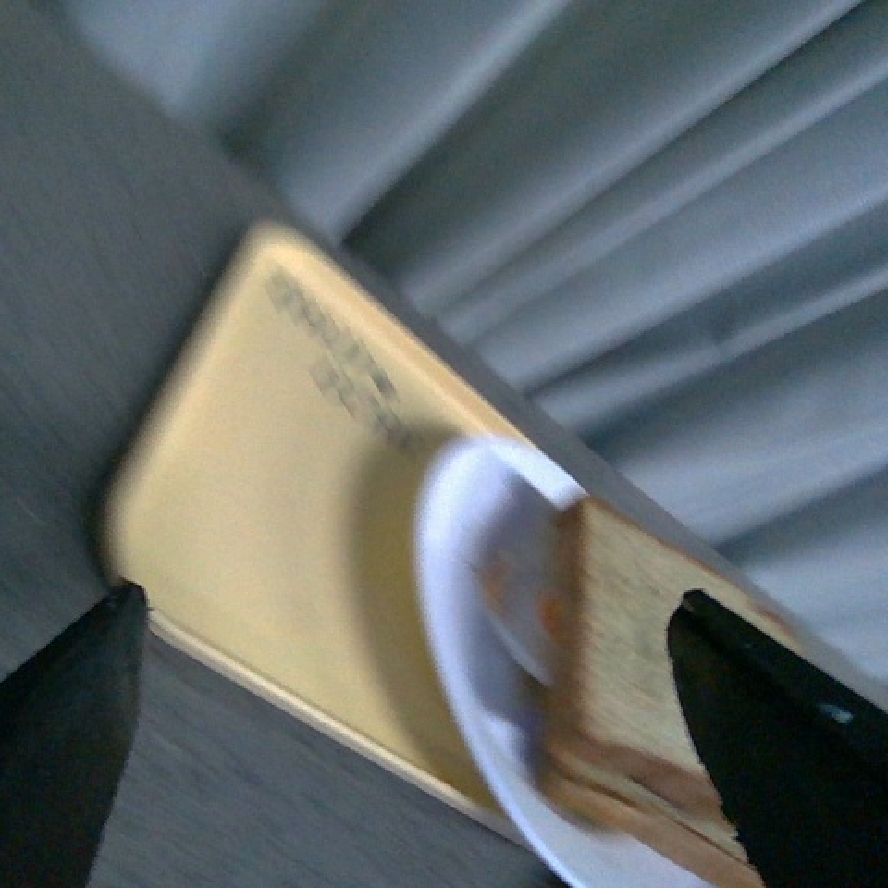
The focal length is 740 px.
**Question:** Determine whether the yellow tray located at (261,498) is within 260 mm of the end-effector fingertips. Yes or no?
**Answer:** Yes

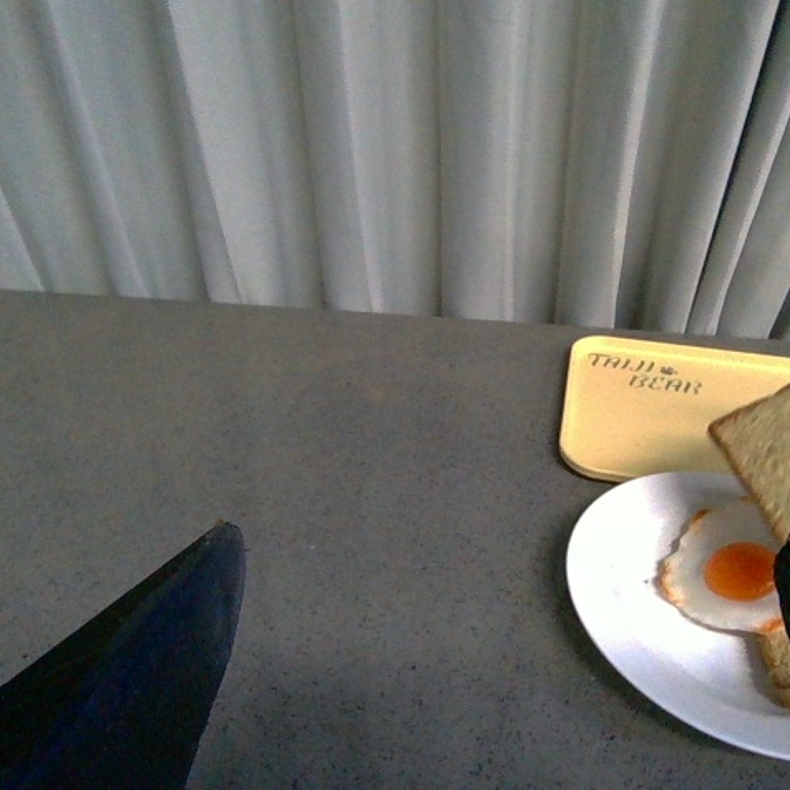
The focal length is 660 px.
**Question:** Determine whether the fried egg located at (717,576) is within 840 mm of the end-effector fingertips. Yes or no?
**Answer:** Yes

